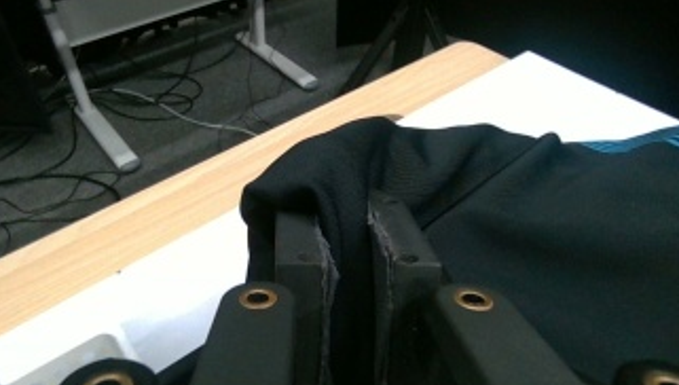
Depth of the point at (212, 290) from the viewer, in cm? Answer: Roughly 36.6cm.
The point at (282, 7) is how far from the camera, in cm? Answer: About 217.1cm.
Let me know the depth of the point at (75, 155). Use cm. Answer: Estimated at 140.7cm.
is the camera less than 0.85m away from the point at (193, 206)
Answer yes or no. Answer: yes
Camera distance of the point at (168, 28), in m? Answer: It's 1.977m away.
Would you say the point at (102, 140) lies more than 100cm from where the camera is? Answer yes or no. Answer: yes
